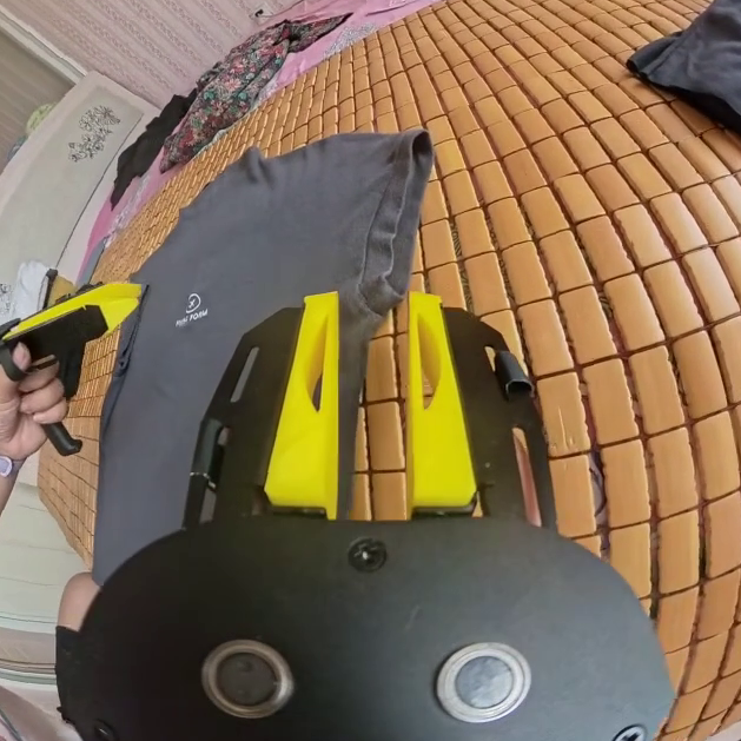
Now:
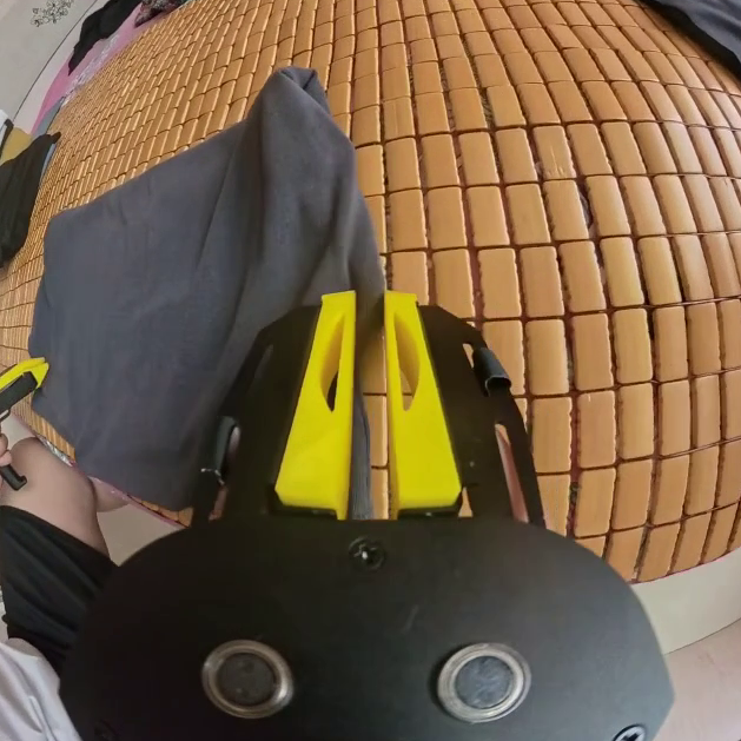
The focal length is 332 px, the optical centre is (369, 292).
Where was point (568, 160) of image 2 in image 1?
[579, 425]
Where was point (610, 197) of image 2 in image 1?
[629, 472]
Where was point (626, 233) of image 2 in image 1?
[642, 517]
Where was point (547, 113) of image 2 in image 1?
[554, 351]
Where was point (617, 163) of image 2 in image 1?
[645, 416]
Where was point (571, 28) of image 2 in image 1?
[584, 176]
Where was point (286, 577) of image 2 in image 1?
on the gripper
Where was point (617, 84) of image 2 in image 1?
[651, 269]
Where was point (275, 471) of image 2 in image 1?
on the gripper
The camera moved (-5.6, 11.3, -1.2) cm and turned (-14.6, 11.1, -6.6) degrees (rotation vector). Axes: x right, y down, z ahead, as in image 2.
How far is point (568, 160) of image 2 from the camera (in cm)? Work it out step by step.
Same point in image 1: (579, 425)
Lens distortion: too large to triangulate
Estimated depth: about 17.0 cm
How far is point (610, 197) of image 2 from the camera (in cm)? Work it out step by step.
Same point in image 1: (629, 472)
Lens distortion: too large to triangulate
Estimated depth: about 15.8 cm
